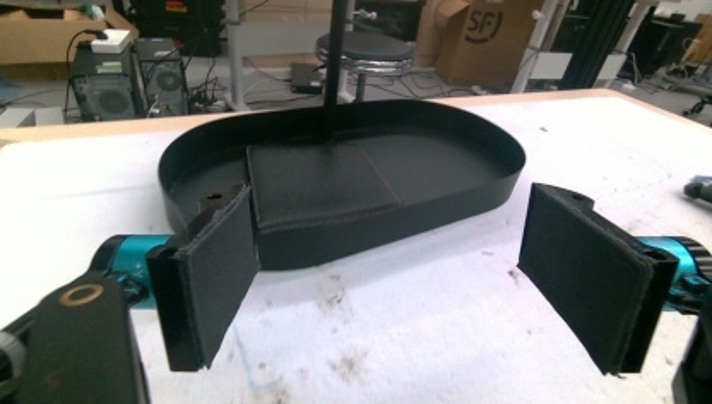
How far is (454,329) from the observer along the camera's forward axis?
201mm

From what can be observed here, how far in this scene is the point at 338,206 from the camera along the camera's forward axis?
25.6 cm

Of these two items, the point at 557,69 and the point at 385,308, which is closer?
the point at 385,308

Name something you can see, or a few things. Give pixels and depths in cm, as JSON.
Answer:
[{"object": "black oval tray", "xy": [439, 202], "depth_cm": 25.1}, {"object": "black post", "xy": [336, 67], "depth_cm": 31.2}]

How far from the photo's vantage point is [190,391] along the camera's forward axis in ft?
0.521

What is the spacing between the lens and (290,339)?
0.605 ft

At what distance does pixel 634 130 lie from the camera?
0.489 meters

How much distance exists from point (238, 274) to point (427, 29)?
2951mm

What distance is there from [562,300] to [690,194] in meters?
0.374

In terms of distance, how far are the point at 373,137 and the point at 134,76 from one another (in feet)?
4.238

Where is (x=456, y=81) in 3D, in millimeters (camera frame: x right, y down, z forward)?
(707, -853, 2619)

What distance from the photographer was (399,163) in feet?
1.099

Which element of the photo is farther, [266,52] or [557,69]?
[557,69]

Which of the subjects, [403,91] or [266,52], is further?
[403,91]

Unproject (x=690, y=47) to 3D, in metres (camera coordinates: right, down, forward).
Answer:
(2.823, -1.308, 3.117)

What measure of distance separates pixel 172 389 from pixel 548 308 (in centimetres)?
20.4

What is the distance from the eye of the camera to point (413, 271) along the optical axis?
233 mm

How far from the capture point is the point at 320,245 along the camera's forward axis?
0.218 meters
